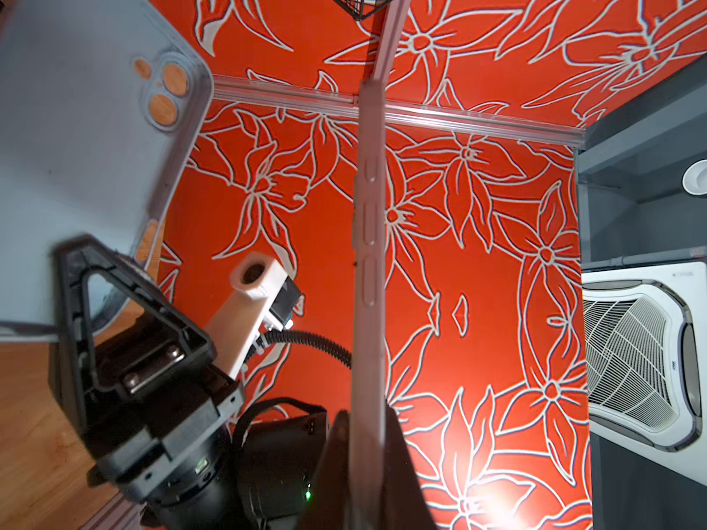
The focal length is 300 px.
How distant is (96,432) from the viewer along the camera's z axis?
0.468ft

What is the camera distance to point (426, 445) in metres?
0.65

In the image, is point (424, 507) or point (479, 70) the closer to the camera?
point (424, 507)

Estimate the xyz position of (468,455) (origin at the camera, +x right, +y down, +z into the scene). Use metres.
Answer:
(0.249, 0.383, 0.651)

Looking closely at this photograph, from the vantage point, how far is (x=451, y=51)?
53.5 centimetres

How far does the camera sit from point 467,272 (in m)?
0.69

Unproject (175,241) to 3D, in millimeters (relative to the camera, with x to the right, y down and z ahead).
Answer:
(-377, -48, 637)

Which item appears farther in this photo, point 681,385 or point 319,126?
point 681,385

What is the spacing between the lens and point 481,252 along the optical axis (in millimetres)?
701

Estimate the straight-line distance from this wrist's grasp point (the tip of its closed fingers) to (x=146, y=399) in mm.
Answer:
126

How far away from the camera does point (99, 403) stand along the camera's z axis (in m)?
0.15

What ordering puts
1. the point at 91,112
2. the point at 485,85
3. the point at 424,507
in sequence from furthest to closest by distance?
the point at 485,85 > the point at 91,112 > the point at 424,507

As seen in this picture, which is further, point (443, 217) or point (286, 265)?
point (443, 217)

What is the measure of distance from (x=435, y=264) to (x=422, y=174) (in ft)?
0.67

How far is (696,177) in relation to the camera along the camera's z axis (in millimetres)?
1348

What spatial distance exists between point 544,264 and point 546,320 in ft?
0.41

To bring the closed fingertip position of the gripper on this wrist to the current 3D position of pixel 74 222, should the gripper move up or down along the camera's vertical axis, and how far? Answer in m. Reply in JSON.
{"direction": "up", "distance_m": 0.065}

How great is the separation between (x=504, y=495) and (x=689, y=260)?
1620mm

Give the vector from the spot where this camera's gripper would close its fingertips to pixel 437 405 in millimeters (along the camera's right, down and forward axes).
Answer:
(183, 238, 560)

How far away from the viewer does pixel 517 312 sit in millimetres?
694

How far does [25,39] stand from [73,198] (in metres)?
0.06

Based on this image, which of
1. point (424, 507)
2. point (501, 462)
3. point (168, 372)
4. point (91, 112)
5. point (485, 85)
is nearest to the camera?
point (424, 507)

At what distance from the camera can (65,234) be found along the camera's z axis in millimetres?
133

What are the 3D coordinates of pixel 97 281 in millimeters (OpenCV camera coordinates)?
(-129, 7, 153)

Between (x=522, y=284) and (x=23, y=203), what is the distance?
31.22 inches

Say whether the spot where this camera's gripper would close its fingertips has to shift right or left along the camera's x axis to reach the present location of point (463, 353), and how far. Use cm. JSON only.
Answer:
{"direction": "right", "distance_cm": 24.7}

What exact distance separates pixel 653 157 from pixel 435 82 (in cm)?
269.9
